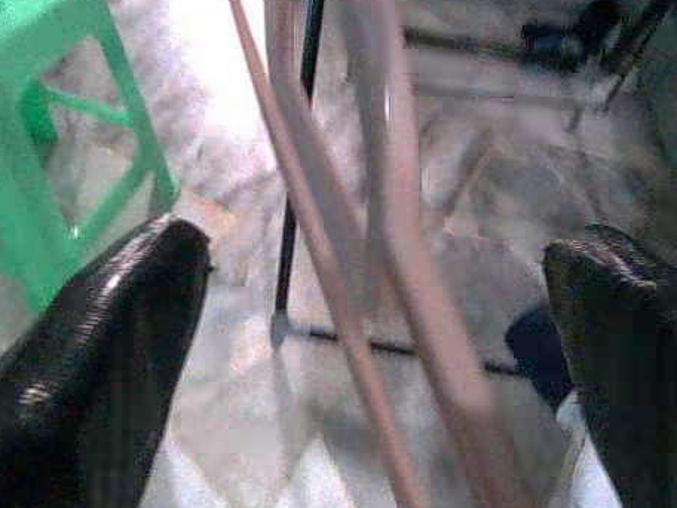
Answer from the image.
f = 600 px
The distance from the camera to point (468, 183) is 1.068 m.
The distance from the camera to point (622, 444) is 0.084 m.
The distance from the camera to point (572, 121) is 1.194 m.
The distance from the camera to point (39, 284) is 0.776 m.
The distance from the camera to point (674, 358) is 0.071 m.
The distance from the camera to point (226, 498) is 0.738 m.
